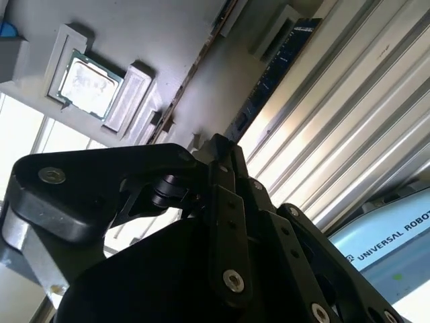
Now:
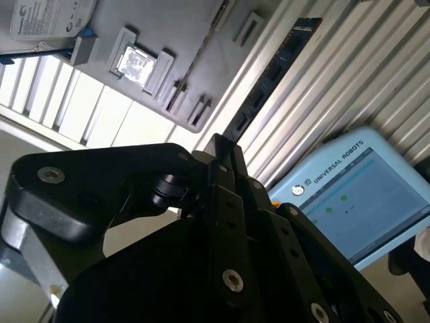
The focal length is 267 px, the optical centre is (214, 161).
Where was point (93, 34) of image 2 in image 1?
[16, 35]
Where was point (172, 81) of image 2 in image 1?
[150, 111]
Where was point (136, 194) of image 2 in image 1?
on the gripper
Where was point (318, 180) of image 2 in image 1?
[364, 255]
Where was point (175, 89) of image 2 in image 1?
[152, 127]
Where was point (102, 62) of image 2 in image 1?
[35, 81]
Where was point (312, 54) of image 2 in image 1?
[369, 75]
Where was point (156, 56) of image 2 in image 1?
[123, 74]
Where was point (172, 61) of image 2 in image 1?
[149, 82]
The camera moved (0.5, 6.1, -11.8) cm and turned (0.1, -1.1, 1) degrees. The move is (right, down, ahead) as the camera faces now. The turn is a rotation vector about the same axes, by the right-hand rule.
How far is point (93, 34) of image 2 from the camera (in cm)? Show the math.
In image 1: (16, 35)
Lens distortion: small
Corrected for the turn = (16, 35) rotated by (-0.1, 1.1, -1) degrees = (22, 41)
Parallax in x = 22 - 93 = -71 px
Pixels from centre = 22 - 214 = -192 px
Depth = (focal length * move right - pixels from centre * move ahead) / parallax = (267 * 0.5 - (-192) * (-11.8)) / (-71) = (133.5 - 2265.6) / (-71) = -2132.1 / (-71) = 30.0 cm
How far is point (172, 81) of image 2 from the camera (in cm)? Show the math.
In image 1: (150, 111)
Lens distortion: small
Corrected for the turn = (150, 111) rotated by (-0.1, 1.1, -1) degrees = (155, 113)
Parallax in y = 113 - 81 = 32 px
Pixels from centre = 113 - 161 = -48 px
Depth = (focal length * move down - pixels from centre * move ahead) / parallax = (267 * 6.1 - (-48) * (-11.8)) / 32 = (1628.7 - 566.4) / 32 = 1062.3 / 32 = 33.2 cm
